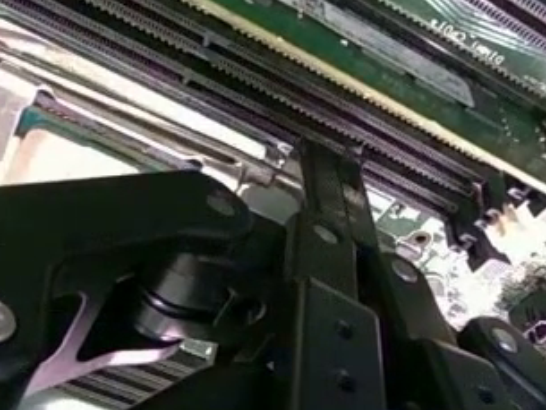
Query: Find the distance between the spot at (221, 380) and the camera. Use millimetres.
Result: Roughly 82 millimetres.
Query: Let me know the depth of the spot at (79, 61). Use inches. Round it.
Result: Roughly 6 inches.
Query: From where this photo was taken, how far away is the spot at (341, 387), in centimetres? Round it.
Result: Roughly 8 centimetres.
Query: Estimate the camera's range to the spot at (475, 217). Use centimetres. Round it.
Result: Roughly 16 centimetres.
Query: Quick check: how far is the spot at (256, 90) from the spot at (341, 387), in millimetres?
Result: Roughly 88 millimetres.
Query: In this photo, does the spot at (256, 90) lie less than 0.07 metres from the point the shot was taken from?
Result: No.
